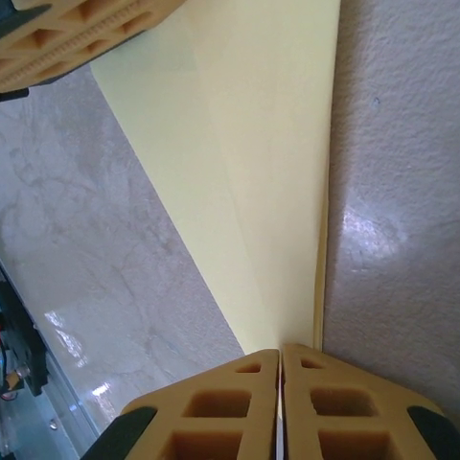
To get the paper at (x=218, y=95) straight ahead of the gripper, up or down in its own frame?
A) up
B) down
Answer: A
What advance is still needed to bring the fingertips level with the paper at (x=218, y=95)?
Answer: 23 mm
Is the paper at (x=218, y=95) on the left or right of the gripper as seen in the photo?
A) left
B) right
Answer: A
